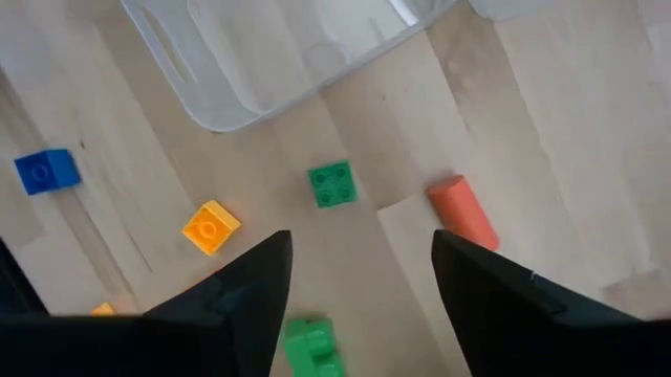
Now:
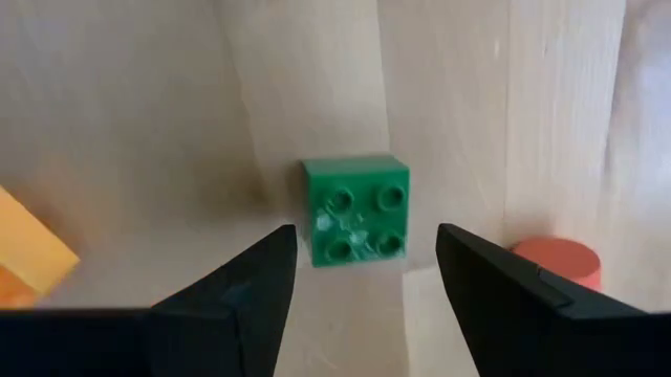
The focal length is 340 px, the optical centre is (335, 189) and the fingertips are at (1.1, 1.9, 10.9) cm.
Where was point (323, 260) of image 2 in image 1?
[320, 204]
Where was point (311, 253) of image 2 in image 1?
[317, 203]
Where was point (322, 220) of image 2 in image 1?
[315, 187]
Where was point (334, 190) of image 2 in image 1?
[317, 174]
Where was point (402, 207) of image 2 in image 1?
[346, 176]
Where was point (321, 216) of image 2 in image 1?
[314, 185]
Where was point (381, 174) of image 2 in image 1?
[335, 165]
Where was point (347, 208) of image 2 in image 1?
[324, 180]
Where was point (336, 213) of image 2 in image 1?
[319, 183]
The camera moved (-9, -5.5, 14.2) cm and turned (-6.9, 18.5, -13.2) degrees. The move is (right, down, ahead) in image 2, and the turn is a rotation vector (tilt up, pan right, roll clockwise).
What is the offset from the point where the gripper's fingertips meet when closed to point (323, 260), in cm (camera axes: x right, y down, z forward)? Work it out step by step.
In image 1: (320, 204)
Lens distortion: small
With the camera's turn undone = (320, 204) rotated by (6.9, -18.5, 13.2) degrees = (207, 145)
Disparity in x = 207 - 323 = -116 px
Pixels from centre = 207 - 335 = -128 px
Depth = (focal length * move right - pixels from centre * move ahead) / disparity = (340 * (-9) - (-128) * 14.2) / (-116) = (-3060 - (-1817.6)) / (-116) = -1242.4 / (-116) = 10.7 cm
Right of the camera = (x - centre x) * depth / focal length = (323 - 335) * 10.7 / 340 = -0.4 cm
Down from the camera = (y - centre y) * depth / focal length = (260 - 189) * 10.7 / 340 = 2.2 cm
Offset = (right, down, depth) - fingertips = (-0.4, 2.2, 10.7) - (1.1, 1.9, 10.9) = (-1.5, 0.3, -0.2) cm
Between the fingers? yes
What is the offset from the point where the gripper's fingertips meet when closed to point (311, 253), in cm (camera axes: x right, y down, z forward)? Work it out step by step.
In image 1: (317, 203)
Lens distortion: small
With the camera's turn undone = (317, 203) rotated by (6.9, -18.5, 13.2) degrees = (203, 143)
Disparity in y = 143 - 253 = -110 px
Pixels from centre = 143 - 189 = -46 px
Depth = (focal length * move down - pixels from centre * move ahead) / disparity = (340 * (-5.5) - (-46) * 14.2) / (-110) = (-1870 - (-653.2)) / (-110) = -1216.8 / (-110) = 11.1 cm
Right of the camera = (x - centre x) * depth / focal length = (311 - 335) * 11.1 / 340 = -0.8 cm
Down from the camera = (y - centre y) * depth / focal length = (253 - 189) * 11.1 / 340 = 2.1 cm
Offset = (right, down, depth) - fingertips = (-0.8, 2.1, 11.1) - (1.1, 1.9, 10.9) = (-1.9, 0.2, 0.2) cm
Between the fingers? yes
